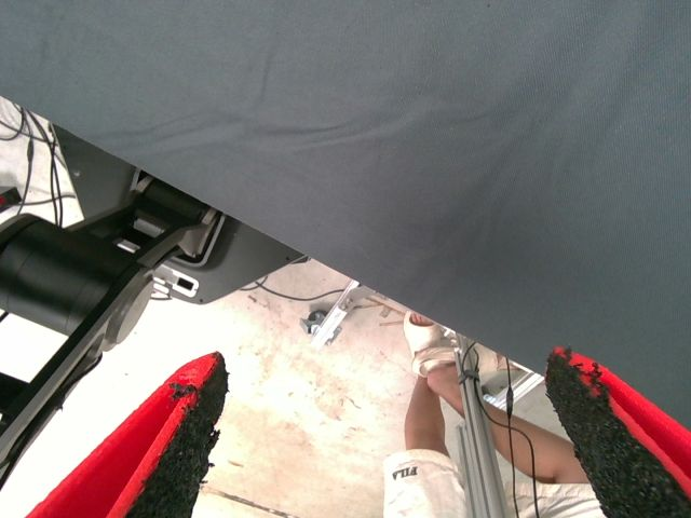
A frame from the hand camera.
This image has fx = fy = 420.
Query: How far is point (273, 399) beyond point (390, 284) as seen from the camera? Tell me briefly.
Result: Estimated 1409 millimetres.
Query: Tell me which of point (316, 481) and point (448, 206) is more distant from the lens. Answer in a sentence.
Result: I think point (316, 481).
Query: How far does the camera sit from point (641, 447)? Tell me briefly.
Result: Around 68 millimetres.
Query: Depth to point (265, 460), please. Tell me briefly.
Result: Depth: 1900 millimetres.
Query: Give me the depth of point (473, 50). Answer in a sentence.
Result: Point (473, 50) sits about 228 millimetres away.
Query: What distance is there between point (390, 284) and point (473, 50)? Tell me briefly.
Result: Just about 160 millimetres.
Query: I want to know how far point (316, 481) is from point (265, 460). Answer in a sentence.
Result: I'd say 281 millimetres.
